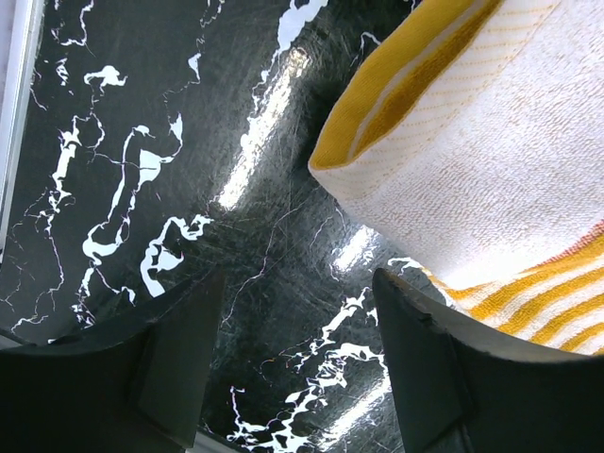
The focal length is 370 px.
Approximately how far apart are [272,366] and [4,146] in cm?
21.8

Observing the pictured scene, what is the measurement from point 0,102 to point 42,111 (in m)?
0.024

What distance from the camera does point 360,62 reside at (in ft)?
0.550

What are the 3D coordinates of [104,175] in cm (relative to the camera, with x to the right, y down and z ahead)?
(-11.6, -3.2, 21.4)

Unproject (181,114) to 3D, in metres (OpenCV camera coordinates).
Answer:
(-0.063, -0.060, 0.191)

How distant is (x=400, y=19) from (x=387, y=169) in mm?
74

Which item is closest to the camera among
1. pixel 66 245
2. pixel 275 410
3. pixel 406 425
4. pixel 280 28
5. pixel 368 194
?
pixel 406 425

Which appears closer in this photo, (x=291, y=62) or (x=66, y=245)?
(x=291, y=62)

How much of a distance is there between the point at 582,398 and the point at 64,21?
0.775 ft

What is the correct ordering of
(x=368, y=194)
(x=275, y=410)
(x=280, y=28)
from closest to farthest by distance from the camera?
(x=368, y=194)
(x=280, y=28)
(x=275, y=410)

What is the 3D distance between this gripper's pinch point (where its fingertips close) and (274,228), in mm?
68

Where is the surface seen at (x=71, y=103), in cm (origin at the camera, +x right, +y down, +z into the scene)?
(-12.6, -6.9, 19.7)

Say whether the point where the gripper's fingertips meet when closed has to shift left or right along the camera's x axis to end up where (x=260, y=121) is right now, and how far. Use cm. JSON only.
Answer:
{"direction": "left", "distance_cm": 2.0}

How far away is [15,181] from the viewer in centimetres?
22.4

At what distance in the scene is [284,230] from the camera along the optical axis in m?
0.212

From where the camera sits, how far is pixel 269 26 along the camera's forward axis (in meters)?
0.167

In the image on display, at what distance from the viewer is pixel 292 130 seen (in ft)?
0.611

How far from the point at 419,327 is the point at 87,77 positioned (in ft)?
0.657

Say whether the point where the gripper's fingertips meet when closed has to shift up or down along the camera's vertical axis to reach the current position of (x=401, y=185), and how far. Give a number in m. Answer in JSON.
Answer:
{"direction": "up", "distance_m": 0.036}

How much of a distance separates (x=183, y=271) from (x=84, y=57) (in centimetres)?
13.0

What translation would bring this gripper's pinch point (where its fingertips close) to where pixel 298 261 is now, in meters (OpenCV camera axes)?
(-0.001, 0.000, 0.071)

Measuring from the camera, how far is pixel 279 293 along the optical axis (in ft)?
0.765

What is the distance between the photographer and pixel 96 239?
9.25 inches

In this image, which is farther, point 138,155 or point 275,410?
point 275,410

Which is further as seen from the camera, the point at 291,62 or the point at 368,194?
the point at 291,62

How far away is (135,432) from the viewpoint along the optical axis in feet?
0.240

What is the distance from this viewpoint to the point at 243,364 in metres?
0.267
